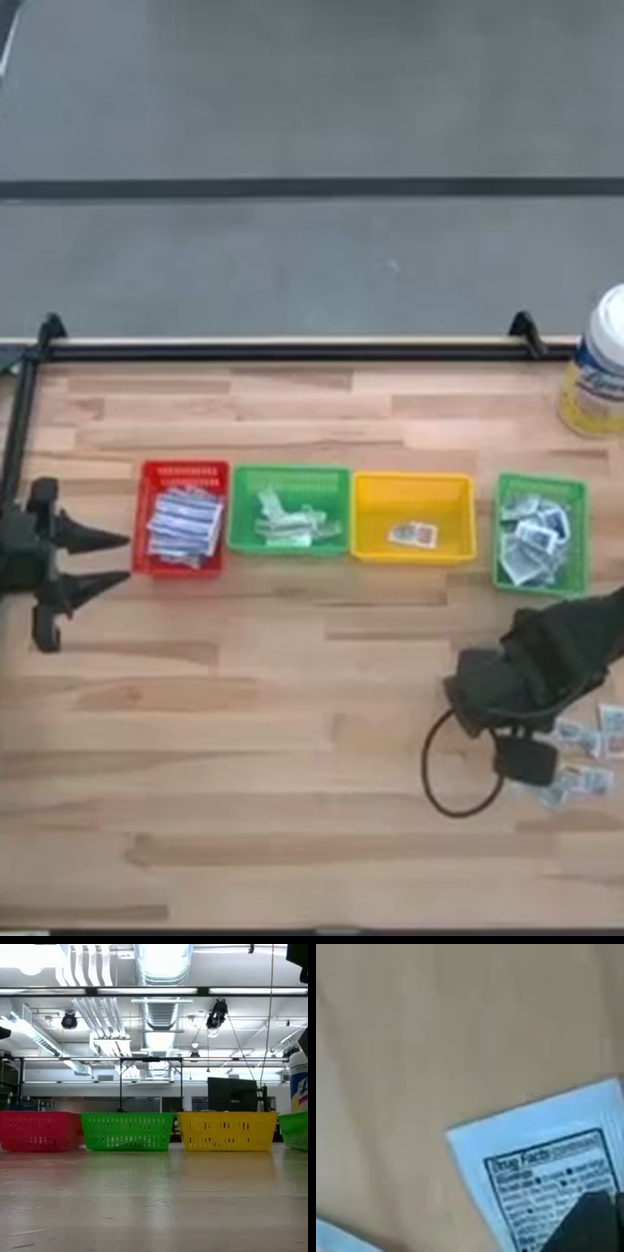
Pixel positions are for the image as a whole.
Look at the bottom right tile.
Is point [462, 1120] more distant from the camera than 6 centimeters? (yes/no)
Yes
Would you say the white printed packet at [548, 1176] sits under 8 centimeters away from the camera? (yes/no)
No
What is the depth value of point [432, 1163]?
The camera is separated from point [432, 1163] by 12.9 centimeters.
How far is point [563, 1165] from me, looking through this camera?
From the viewpoint of this photo, point [563, 1165] is 12.3 centimeters away.
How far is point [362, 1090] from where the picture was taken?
Along the camera's viewing axis, point [362, 1090] is 12.6 centimeters out.
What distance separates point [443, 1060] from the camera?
Point [443, 1060] sits 12.1 centimeters from the camera.
